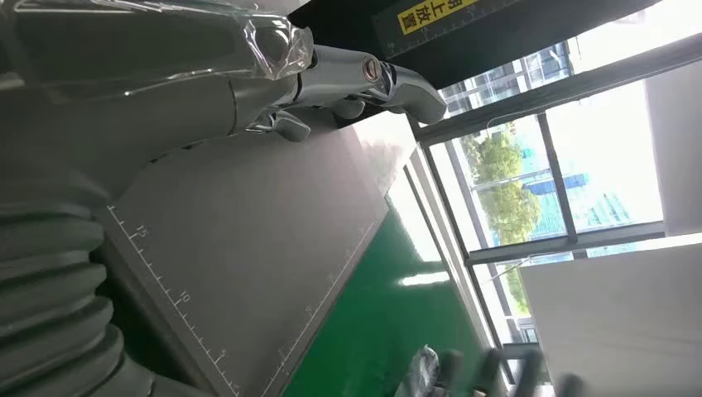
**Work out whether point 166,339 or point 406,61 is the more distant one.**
point 406,61

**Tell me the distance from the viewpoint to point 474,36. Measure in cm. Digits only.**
35.1

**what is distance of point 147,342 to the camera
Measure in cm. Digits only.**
20.2

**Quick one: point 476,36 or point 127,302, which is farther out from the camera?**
point 476,36

